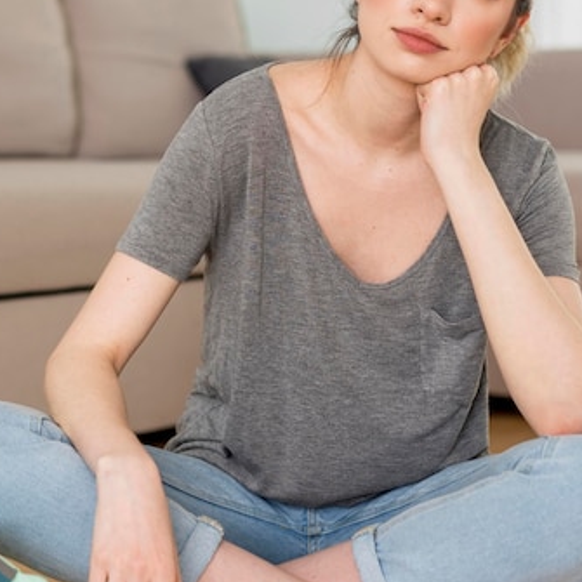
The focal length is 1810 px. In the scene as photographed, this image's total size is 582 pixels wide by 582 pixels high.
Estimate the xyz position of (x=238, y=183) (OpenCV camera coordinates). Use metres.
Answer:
(-0.05, -0.10, 1.76)

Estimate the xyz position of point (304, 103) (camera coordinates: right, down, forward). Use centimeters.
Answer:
(1, -19, 181)

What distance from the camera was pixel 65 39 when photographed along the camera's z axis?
358 centimetres

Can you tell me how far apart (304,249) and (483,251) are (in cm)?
18

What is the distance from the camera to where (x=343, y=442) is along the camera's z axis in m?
1.75

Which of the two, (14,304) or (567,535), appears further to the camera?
(14,304)

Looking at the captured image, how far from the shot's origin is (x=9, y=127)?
336 cm

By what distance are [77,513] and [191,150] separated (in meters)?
0.37

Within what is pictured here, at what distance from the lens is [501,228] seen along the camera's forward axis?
1678 mm

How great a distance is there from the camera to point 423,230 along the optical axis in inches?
70.9

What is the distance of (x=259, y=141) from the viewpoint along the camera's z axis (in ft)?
5.77

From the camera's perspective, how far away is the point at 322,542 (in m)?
1.79

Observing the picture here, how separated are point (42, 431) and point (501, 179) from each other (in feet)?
1.71

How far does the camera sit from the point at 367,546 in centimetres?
166

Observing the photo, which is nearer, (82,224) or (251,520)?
(251,520)

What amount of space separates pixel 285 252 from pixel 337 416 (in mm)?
166

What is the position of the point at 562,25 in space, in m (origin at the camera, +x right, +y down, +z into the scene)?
(0.79, -0.77, 5.20)

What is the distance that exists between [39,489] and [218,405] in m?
0.26

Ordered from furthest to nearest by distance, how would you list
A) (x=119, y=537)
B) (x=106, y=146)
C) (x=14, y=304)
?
(x=106, y=146) > (x=14, y=304) > (x=119, y=537)

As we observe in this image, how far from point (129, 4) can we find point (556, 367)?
2250 millimetres

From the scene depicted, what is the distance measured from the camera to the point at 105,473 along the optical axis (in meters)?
1.54

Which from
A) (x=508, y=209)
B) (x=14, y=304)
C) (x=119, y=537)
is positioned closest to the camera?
(x=119, y=537)

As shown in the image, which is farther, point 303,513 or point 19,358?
point 19,358
